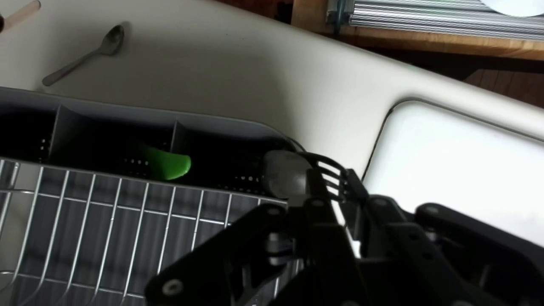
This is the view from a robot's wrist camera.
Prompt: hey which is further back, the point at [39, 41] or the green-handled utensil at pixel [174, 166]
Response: point at [39, 41]

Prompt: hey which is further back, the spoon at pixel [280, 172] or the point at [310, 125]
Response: point at [310, 125]

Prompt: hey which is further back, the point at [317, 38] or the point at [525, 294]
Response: point at [317, 38]

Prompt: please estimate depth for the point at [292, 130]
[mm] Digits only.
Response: 382

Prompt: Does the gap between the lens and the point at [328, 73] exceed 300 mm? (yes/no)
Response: yes

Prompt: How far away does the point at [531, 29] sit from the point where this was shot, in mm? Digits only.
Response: 434

